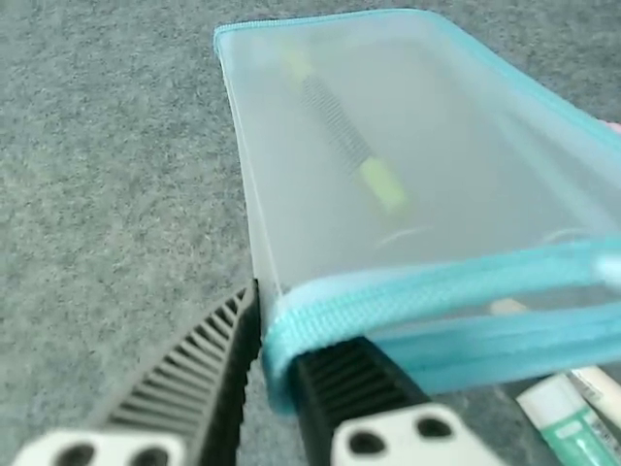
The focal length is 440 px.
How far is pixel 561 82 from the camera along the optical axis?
215 millimetres

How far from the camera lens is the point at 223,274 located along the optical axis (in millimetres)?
195

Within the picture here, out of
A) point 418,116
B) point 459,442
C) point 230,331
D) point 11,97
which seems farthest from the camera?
point 11,97

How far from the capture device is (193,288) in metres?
0.194

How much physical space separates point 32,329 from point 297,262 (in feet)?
0.396

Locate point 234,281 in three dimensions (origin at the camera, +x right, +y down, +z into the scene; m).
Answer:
(-0.033, 0.020, 0.193)

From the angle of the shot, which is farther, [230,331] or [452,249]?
[452,249]

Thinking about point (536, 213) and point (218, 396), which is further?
point (536, 213)

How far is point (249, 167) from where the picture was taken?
0.707 feet

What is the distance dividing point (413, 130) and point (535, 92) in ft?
0.203

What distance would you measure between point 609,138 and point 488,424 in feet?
0.433

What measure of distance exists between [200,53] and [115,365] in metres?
0.176

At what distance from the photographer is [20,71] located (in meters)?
0.265

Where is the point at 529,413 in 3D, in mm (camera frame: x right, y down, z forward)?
(78, 63, 156)

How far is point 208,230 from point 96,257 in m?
0.053

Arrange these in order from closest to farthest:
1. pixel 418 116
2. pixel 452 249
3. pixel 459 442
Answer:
pixel 459 442
pixel 452 249
pixel 418 116

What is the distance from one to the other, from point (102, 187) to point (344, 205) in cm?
12.4

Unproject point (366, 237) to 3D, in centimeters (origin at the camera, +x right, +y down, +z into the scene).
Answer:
(2.4, 0.1, 18.9)

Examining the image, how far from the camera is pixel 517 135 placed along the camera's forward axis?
0.204 m

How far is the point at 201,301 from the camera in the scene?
19.1 centimetres

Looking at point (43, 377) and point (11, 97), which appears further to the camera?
point (11, 97)

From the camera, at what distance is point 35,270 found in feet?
0.675

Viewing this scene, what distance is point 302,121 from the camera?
0.727 feet
